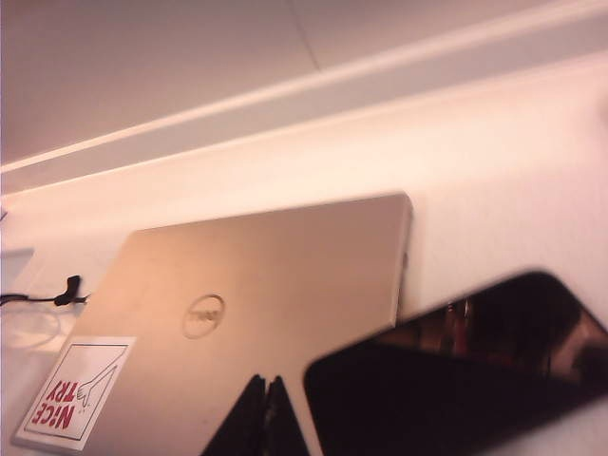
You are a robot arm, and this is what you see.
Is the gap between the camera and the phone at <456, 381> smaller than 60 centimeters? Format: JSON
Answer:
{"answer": true}
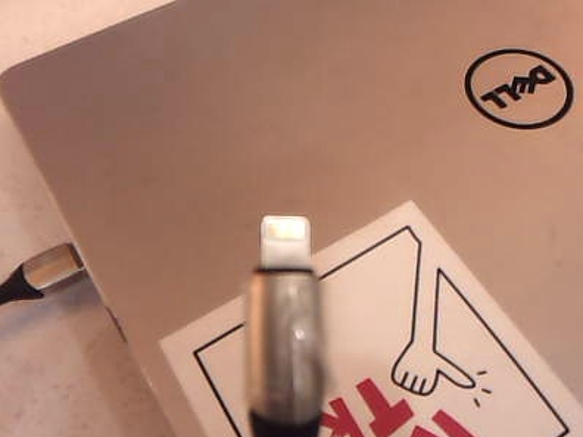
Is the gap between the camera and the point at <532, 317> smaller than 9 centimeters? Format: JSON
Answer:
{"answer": false}
